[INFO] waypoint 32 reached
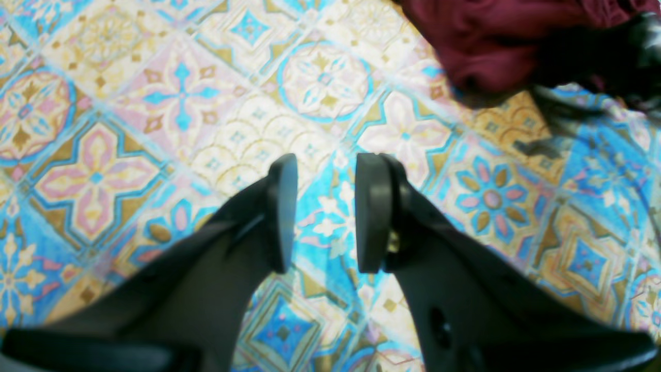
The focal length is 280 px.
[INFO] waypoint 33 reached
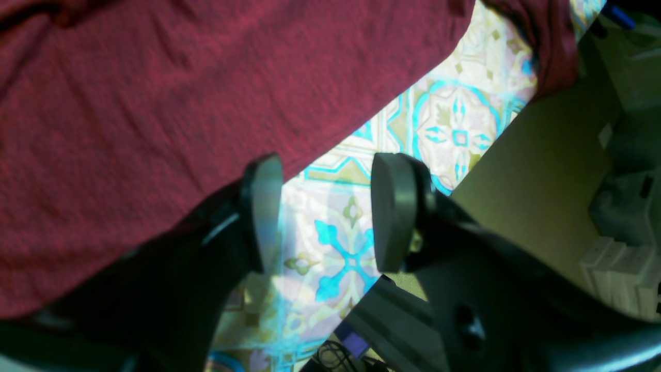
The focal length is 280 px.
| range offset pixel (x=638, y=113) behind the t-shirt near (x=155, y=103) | 142.5 cm |
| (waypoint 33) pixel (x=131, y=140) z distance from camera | 13.2 cm |
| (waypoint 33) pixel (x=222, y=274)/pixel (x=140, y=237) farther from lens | Pixel (x=140, y=237) |
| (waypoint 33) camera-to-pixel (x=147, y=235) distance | 13.7 cm |
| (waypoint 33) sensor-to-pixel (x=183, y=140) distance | 14.2 cm |
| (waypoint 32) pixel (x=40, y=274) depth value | 18.5 cm |
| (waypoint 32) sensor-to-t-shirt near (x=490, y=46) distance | 24.7 cm |
